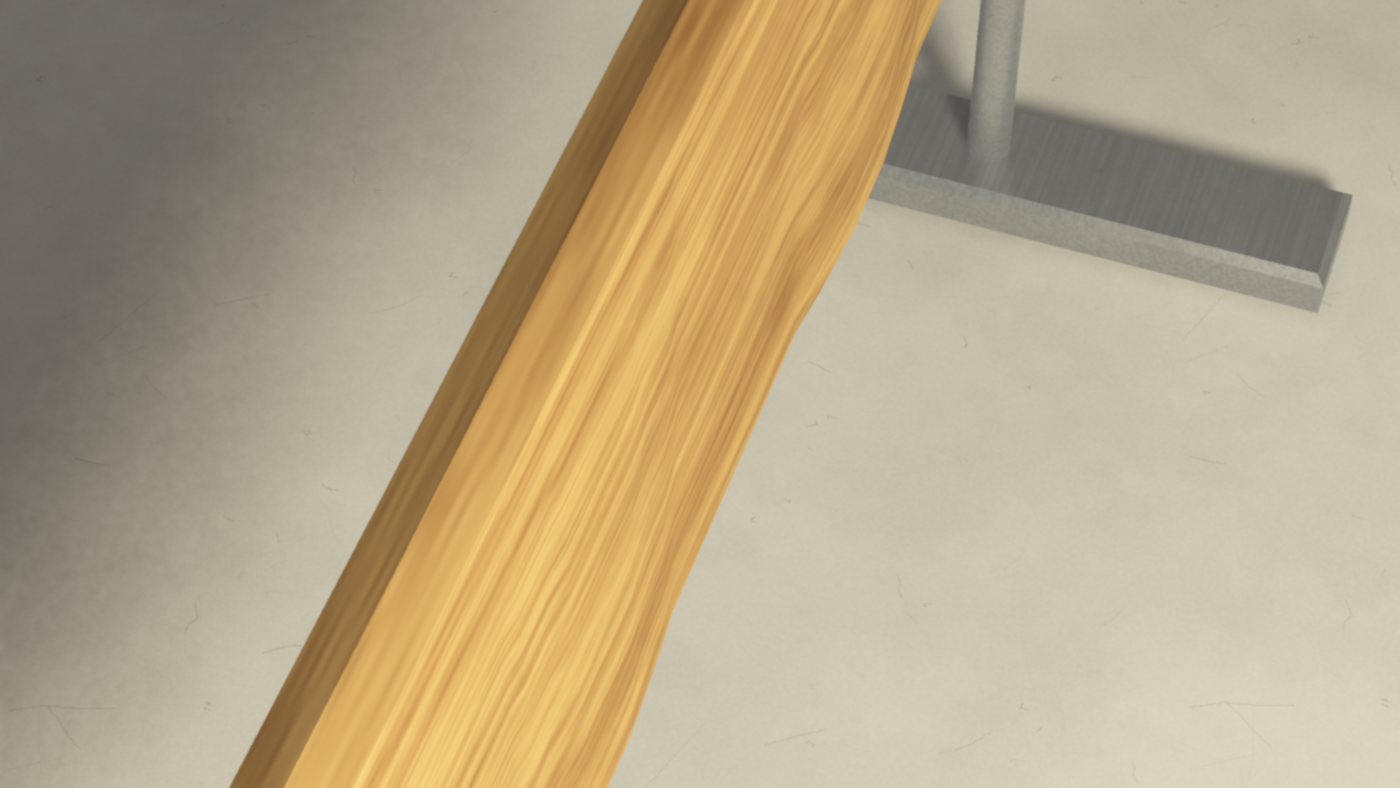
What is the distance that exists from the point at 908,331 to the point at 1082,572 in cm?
7.4

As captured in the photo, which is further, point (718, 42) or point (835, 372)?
point (835, 372)

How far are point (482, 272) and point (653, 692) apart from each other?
12.0cm

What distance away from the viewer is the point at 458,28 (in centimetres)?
84.6

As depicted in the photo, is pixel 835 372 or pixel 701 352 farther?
pixel 835 372

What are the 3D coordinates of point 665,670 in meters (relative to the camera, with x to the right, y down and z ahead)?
(-0.007, 0.056, 0.724)

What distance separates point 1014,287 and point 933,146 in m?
0.038

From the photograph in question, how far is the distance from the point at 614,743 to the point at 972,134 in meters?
0.300

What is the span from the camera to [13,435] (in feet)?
2.501

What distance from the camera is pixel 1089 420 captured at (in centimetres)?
76.9

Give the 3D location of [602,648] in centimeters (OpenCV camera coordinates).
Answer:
(-1.4, 3.6, 51.1)

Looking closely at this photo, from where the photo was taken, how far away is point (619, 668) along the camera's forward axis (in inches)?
20.56

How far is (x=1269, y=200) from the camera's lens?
2.610 feet

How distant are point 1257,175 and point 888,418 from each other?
0.343 ft

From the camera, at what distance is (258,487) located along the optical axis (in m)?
0.754

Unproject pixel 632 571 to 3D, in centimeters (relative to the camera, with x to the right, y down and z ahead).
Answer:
(-1.0, 2.5, 51.7)

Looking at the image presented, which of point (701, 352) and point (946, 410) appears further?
point (946, 410)

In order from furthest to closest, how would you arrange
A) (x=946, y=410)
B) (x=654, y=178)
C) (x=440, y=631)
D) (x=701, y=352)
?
(x=946, y=410)
(x=701, y=352)
(x=654, y=178)
(x=440, y=631)

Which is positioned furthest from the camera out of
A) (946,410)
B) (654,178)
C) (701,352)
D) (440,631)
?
(946,410)

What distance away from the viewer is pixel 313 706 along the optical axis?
424mm

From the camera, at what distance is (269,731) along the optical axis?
1.388 feet

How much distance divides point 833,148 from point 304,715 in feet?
0.618

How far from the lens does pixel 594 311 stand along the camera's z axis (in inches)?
18.48
